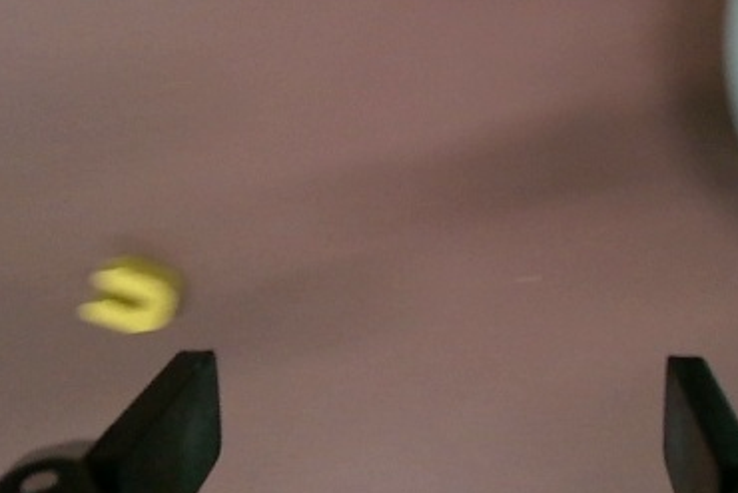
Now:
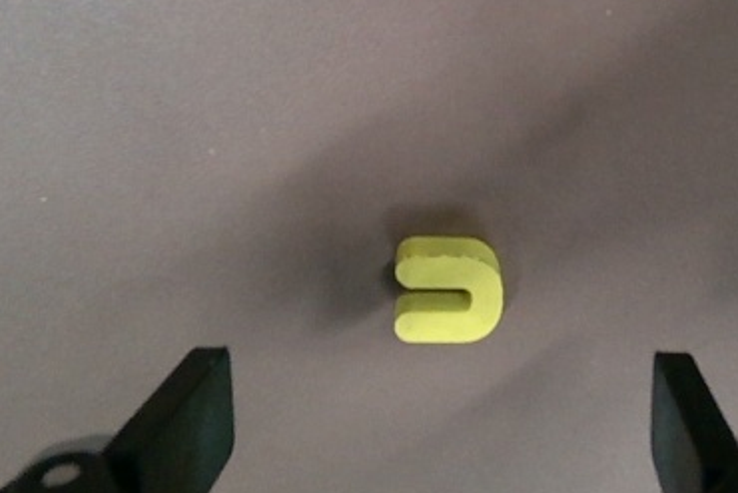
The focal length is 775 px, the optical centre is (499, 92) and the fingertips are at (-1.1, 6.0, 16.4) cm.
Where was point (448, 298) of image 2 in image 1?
[137, 300]
